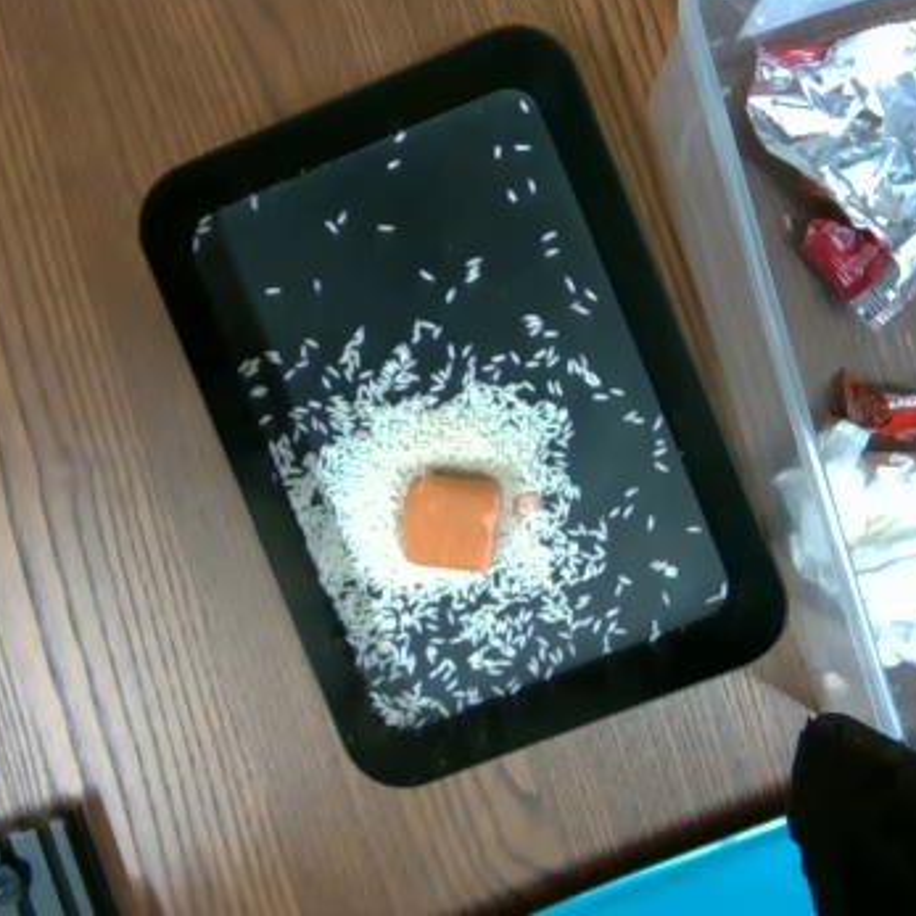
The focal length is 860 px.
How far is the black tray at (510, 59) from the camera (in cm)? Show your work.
Real size ≈ 29.0 cm
Edge pixels: (336, 101), (585, 720)
Size in pixels = sqrt((585 - 336)^2 + (720 - 101)^2) = 667 px
Distance from the camera = focal length * real size / size in pixels = 860 * 29.0 / 667 = 37.4 cm
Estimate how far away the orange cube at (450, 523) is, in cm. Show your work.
Real size ≈ 3.7 cm
Edge pixels: (446, 565), (456, 476)
Size in pixels = sqrt((456 - 446)^2 + (565 - 476)^2) = 90 px
Distance from the camera = focal length * real size / size in pixels = 860 * 3.7 / 90 = 35.4 cm
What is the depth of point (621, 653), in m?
0.378
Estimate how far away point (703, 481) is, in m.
0.369
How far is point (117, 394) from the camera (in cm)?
39.3
